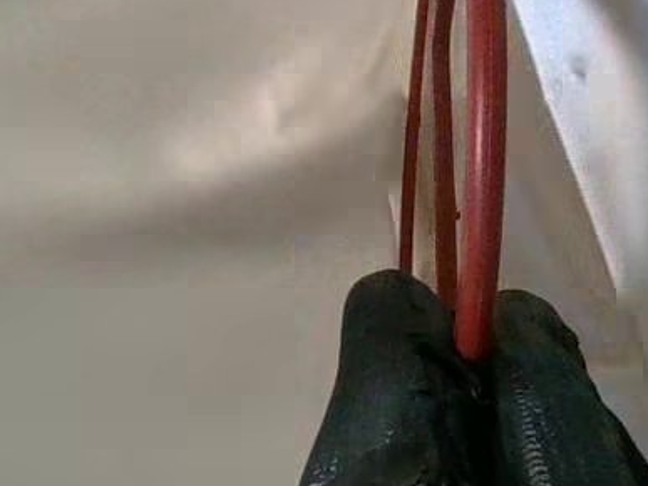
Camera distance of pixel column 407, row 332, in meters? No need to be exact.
about 0.07 m

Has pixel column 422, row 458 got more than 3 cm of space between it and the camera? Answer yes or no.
yes

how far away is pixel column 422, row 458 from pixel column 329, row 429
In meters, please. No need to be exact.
about 0.01 m

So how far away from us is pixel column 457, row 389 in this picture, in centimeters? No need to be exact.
about 7 cm

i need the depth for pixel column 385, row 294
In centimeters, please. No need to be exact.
about 7 cm

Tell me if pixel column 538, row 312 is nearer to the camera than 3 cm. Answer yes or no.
no

